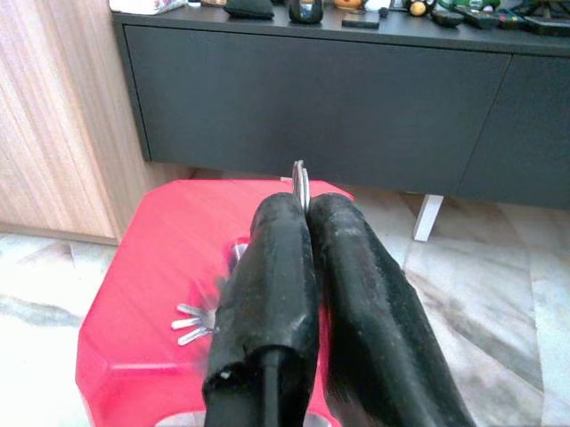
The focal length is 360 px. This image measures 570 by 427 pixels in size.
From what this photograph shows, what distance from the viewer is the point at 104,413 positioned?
0.992 feet

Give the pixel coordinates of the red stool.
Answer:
(170, 268)

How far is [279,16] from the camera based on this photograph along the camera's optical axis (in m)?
0.80

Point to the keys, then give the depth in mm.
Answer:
[300,186], 105 mm

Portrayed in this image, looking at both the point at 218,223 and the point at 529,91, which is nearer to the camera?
the point at 218,223

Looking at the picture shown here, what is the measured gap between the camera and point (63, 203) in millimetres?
860

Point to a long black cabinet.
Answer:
[356, 99]

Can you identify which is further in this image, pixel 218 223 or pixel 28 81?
pixel 28 81

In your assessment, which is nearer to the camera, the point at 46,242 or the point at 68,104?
the point at 68,104

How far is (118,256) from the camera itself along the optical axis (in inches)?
14.66

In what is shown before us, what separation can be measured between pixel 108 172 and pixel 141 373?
639 millimetres

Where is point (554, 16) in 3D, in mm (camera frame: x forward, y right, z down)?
(832, 627, -447)

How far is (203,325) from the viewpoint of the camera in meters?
0.31

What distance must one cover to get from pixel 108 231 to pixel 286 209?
3.039 ft

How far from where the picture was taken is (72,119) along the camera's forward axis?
71.3 centimetres

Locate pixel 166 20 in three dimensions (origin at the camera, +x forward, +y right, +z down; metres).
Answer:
(0.741, -0.243, -0.392)

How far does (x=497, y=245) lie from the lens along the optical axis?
1.06m

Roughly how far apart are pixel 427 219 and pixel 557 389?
46.8 cm

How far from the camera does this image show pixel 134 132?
2.943 feet

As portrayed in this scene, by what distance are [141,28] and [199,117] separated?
22.0 centimetres
